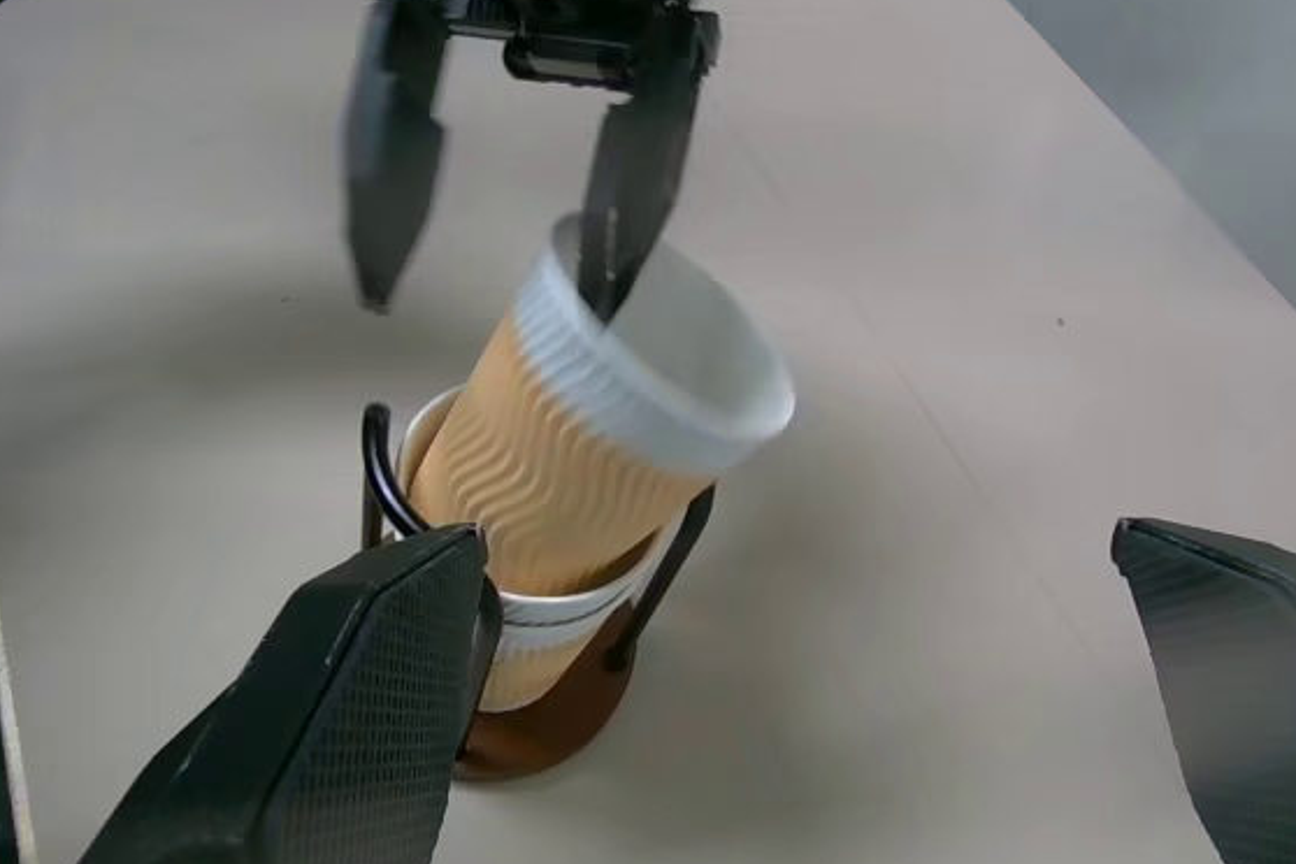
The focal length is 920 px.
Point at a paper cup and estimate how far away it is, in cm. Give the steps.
Position in the image: (584, 433)
Endpoints: (497, 329), (685, 505)
Apparent size = √((685 - 497)² + (505 - 329)²) = 258 px
True size ≈ 6.3 cm
Depth = focal length × true size / apparent size = 920 × 6.3 / 258 = 22.5 cm
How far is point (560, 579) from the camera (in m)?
0.242
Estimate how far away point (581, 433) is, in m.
0.208
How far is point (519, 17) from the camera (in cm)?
21.4
